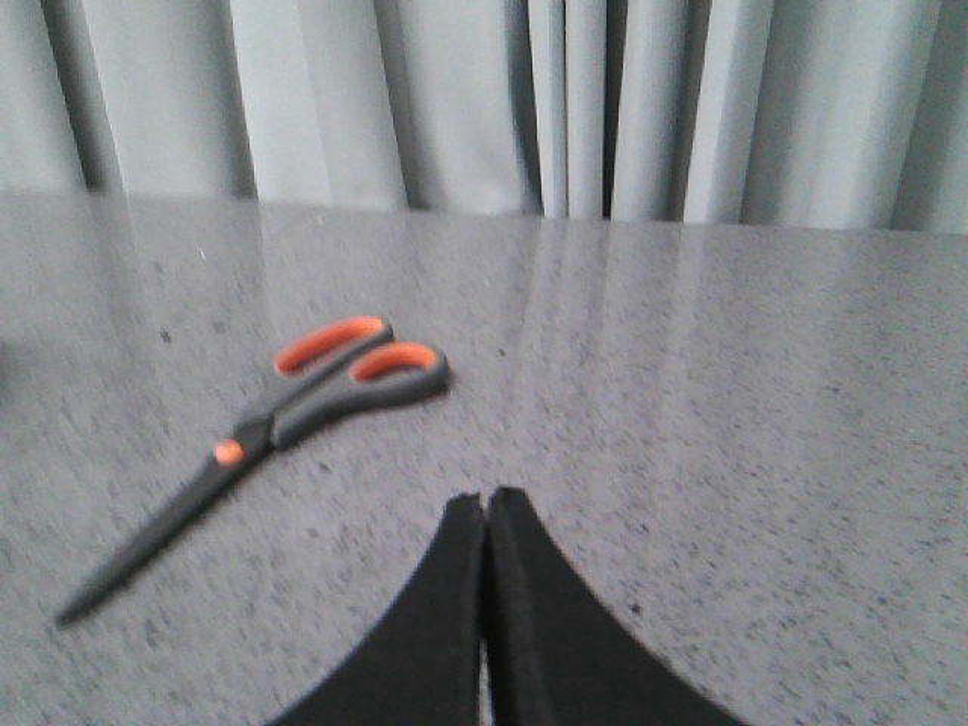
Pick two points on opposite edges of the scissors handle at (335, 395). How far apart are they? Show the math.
Actual size ≈ 8.2 cm
Endpoints: (274, 417), (443, 357)
Size in the image = sqrt((443 - 274)^2 + (417 - 357)^2) = 179 px
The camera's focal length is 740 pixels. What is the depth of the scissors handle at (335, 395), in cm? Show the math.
Depth = focal length * actual size / size in the image = 740 * 8.2 / 179 = 33.9 cm
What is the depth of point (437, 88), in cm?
62.1
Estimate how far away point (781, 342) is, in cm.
39.2
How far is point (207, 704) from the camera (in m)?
0.19
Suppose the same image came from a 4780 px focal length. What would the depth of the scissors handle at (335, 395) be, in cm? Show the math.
Depth = focal length * actual size / size in the image = 4780 * 8.2 / 179 = 219.0 cm
